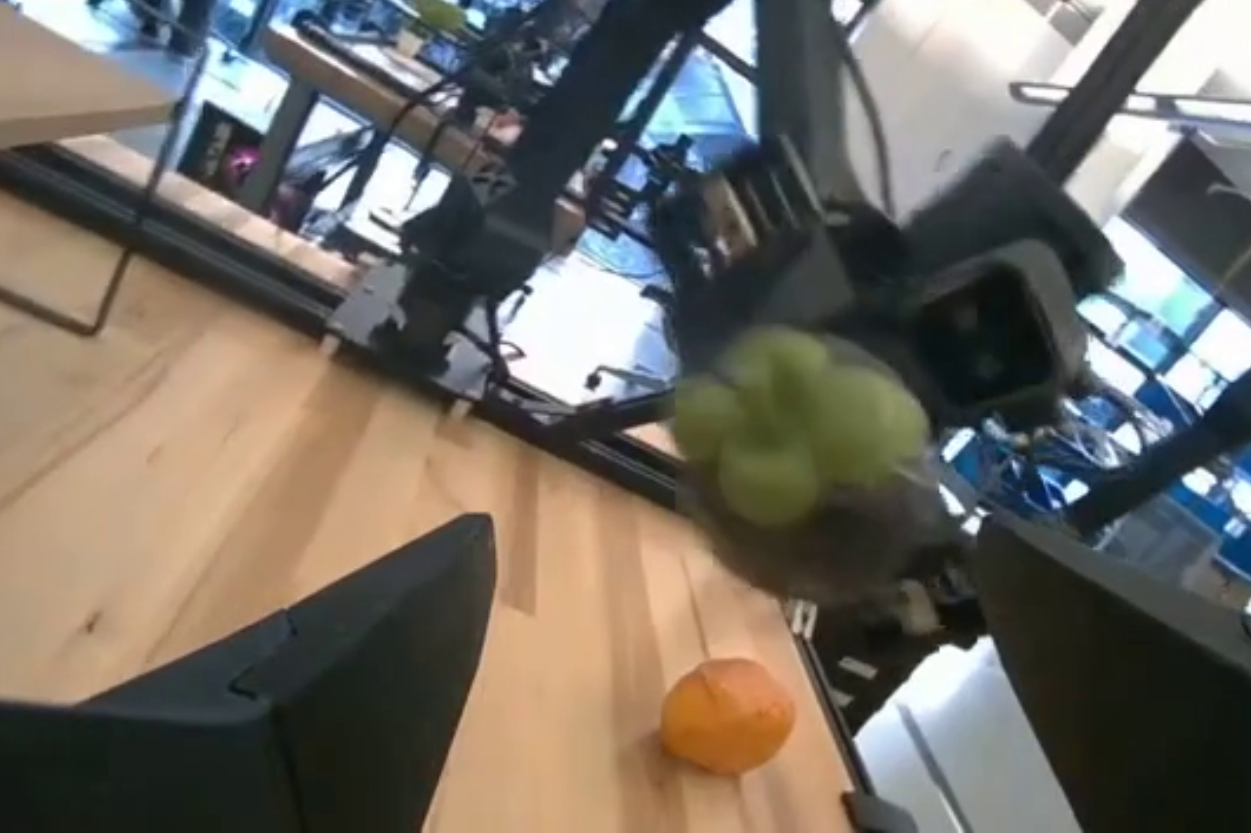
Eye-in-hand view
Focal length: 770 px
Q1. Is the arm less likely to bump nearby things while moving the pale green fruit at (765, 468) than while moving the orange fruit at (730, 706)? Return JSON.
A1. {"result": "yes"}

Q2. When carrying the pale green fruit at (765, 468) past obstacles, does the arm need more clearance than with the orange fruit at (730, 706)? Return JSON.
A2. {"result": "no"}

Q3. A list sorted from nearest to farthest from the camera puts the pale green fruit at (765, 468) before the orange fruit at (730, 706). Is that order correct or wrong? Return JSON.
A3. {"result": "correct"}

